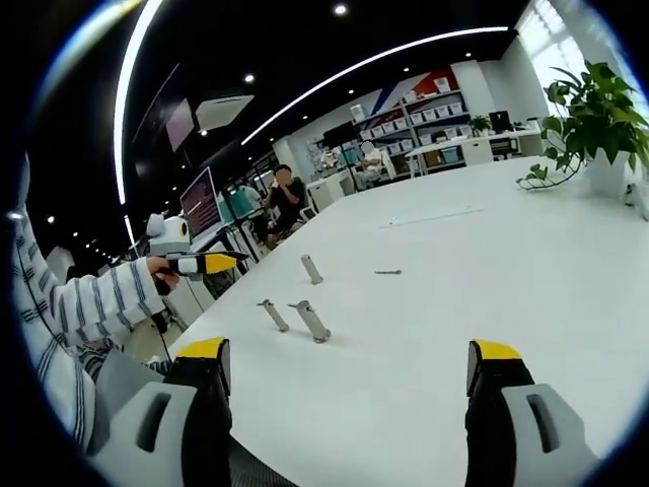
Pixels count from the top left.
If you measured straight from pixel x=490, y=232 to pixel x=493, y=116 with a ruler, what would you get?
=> About 3.57 m.
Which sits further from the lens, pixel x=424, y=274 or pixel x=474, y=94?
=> Pixel x=474, y=94 sits farther back.
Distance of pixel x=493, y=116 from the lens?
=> The camera is 2.27 m from pixel x=493, y=116.
